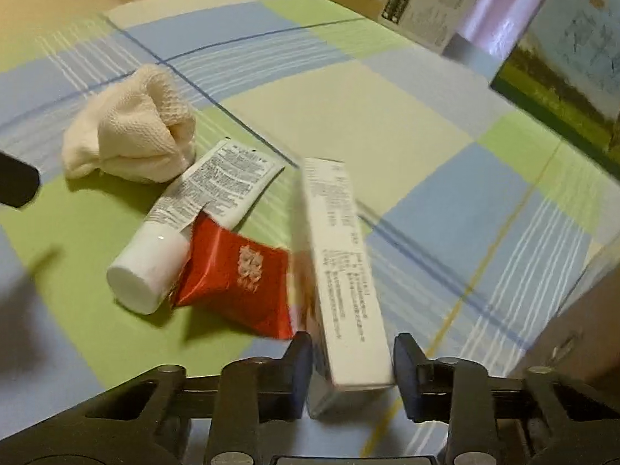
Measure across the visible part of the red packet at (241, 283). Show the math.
Actual span ≈ 3.3 cm
Edge pixels: (230, 319), (255, 241)
Span in the image = sqrt((255 - 230)^2 + (319 - 241)^2) = 82 px
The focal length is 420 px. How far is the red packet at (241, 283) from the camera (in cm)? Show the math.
Depth = focal length * actual span / span in the image = 420 * 3.3 / 82 = 16.9 cm
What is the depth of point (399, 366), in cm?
11.5
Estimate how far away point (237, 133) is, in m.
0.248
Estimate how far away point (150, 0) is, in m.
0.330
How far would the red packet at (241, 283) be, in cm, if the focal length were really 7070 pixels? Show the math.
Depth = focal length * actual span / span in the image = 7070 * 3.3 / 82 = 284.5 cm
